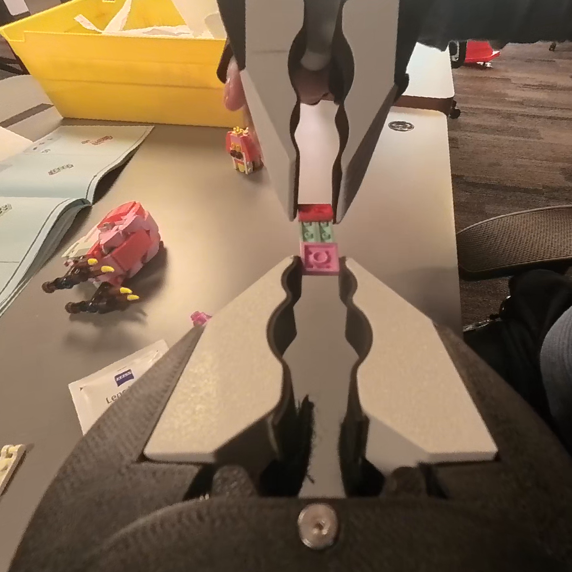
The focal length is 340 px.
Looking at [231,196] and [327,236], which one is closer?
[327,236]

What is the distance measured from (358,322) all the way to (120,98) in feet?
1.669

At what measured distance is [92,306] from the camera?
0.245 metres

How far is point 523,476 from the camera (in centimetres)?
5.5

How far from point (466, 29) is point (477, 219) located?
1359 mm

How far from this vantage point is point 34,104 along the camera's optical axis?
0.564 meters

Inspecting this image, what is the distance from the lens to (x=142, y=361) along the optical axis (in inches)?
8.59

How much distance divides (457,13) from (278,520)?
1.083 ft

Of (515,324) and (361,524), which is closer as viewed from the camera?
(361,524)

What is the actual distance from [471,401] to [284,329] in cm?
5.4

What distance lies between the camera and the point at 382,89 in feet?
0.479

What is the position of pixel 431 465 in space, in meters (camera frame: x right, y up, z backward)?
(0.027, -0.033, -0.059)

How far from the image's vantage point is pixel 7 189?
364 mm

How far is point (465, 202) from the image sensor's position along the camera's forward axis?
1.513 metres

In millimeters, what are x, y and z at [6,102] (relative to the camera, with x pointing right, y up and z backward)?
(-419, 278, -577)

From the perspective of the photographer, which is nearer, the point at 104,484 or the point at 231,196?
the point at 104,484

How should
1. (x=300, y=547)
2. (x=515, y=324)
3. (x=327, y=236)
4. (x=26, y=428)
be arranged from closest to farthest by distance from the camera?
(x=300, y=547) → (x=327, y=236) → (x=26, y=428) → (x=515, y=324)

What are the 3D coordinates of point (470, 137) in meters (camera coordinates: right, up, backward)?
(1.136, 0.905, -1.975)

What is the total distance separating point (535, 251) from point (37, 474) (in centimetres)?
46.8

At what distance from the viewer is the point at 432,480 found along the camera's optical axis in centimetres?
5.8

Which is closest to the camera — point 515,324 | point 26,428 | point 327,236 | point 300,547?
point 300,547

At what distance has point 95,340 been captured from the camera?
9.25 inches

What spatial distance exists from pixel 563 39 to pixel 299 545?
1.341 ft
